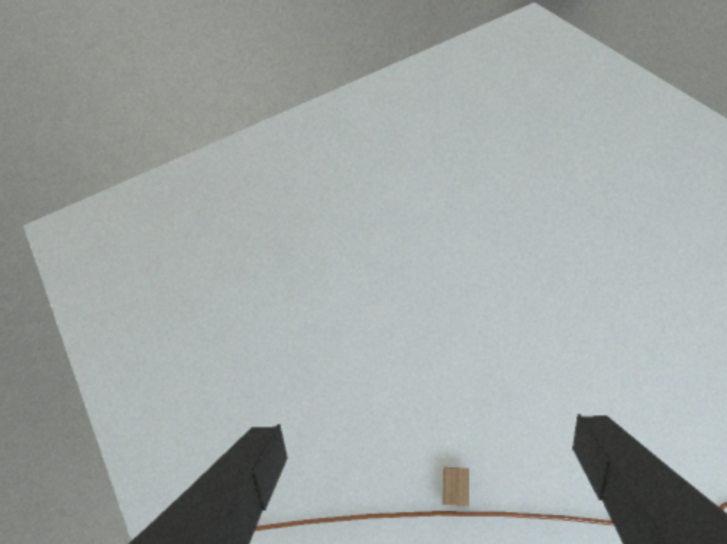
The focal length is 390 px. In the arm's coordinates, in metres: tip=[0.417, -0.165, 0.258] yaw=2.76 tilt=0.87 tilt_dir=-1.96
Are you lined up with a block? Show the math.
Block: at (456, 486)
Going straight down, the gripper lands at: (426, 484)
Offset right in the picture ≈ 0.022 m
Offset up in the picture ≈ -0.004 m
Picture right, in the arm's axes = (cos(yaw), sin(yaw)) = (cos(2.76), sin(2.76)) = (-0.928, 0.372)
Picture up, in the arm's axes = (-sin(yaw), cos(yaw)) = (-0.372, -0.928)
Move = offset right · picture right + offset up · picture up = 0.022 · (-0.928, 0.372) + (-0.004) · (-0.372, -0.928) = (-0.019, 0.012) m
New position = tip + move = (0.417, -0.165) + (-0.019, 0.012) = (0.398, -0.153) m
Distance to move = √((-0.019)² + 0.012²) = 0.022 m
Lined up (within 0.02 m)? 0.022 ≥ 0.02, so no
